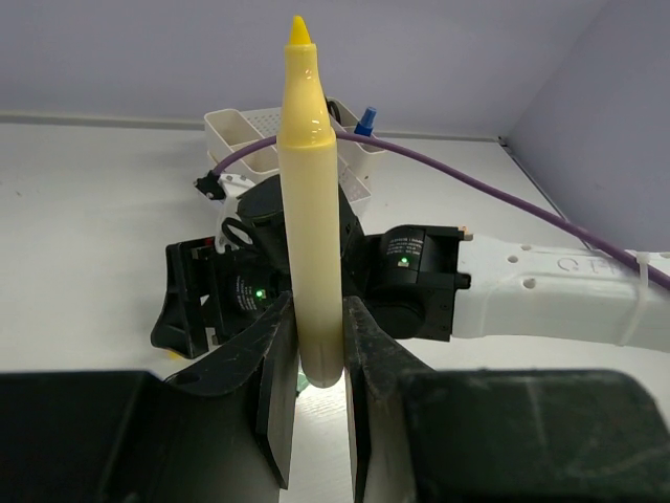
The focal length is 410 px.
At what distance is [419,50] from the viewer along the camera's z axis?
74.1 centimetres

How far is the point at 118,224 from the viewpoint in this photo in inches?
19.59

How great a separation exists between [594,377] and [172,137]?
26.83 inches

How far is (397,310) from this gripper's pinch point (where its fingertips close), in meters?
0.132

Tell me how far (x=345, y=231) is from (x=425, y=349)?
0.288 metres

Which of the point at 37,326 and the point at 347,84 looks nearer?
the point at 37,326

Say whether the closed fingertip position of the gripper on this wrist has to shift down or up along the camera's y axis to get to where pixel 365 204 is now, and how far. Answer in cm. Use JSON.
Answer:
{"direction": "up", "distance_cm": 8.4}

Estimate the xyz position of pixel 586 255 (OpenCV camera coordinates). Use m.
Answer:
(0.167, -0.002, 0.274)

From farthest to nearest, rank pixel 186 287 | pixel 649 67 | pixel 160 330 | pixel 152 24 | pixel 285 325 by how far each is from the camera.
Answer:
pixel 649 67, pixel 152 24, pixel 160 330, pixel 186 287, pixel 285 325

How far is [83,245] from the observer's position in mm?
466

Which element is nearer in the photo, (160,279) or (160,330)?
(160,330)

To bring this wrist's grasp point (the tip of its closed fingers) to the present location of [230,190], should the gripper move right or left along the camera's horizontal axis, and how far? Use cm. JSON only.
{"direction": "left", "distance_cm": 8.4}

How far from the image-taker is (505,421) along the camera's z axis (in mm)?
31

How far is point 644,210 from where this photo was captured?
0.760m

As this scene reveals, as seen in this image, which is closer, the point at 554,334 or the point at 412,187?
the point at 554,334

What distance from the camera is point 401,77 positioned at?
2.540 ft

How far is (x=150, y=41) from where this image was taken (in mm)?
573

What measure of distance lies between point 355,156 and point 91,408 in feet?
1.701

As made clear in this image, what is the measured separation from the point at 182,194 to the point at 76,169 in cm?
13.5

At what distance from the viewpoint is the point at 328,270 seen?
0.111 metres

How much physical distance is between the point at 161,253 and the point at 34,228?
139mm

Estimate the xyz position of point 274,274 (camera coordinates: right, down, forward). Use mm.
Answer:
(-49, 13, 321)

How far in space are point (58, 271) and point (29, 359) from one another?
10.1cm

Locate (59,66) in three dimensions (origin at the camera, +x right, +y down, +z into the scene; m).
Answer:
(-0.383, -0.262, 0.557)

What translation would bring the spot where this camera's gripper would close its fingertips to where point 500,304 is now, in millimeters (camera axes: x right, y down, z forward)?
(113, 15, 118)

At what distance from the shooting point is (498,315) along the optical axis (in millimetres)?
275

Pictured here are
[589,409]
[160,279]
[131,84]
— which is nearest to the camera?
[589,409]
